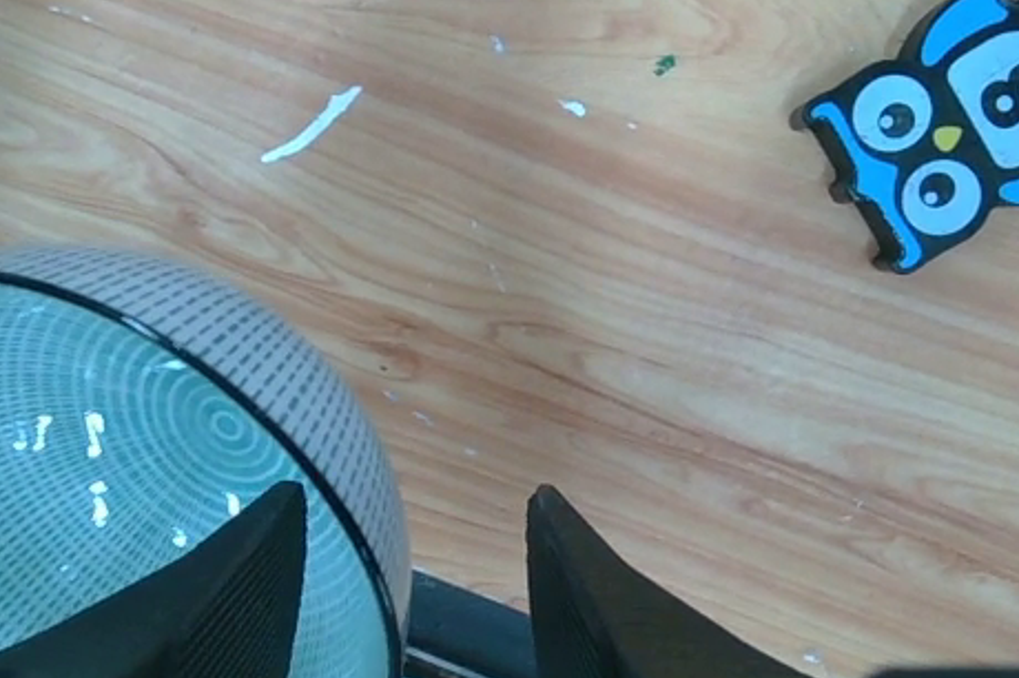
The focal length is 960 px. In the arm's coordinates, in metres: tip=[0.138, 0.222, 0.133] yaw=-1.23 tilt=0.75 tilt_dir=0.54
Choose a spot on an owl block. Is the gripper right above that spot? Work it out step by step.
Owl block: at (960, 127)
Where the gripper would land: (414, 503)
Gap right in the image ≈ 0.107 m
Gap up in the image ≈ 0.067 m
Image right, in the arm's axes = (cos(yaw), sin(yaw)) = (cos(-1.23), sin(-1.23)) = (0.334, -0.942)
Image up, in the arm's axes = (-sin(yaw), cos(yaw)) = (0.942, 0.334)
Move = gap right × image right + gap up × image up = 0.107 × (0.334, -0.942) + 0.067 × (0.942, 0.334) = (0.099, -0.078) m
Target = tip + move = (0.138, 0.222) + (0.099, -0.078) = (0.237, 0.144) m
Distance to move = √(0.099² + (-0.078)²) = 0.126 m
Lined up (within 0.02 m)? 0.126 ≥ 0.02, so no
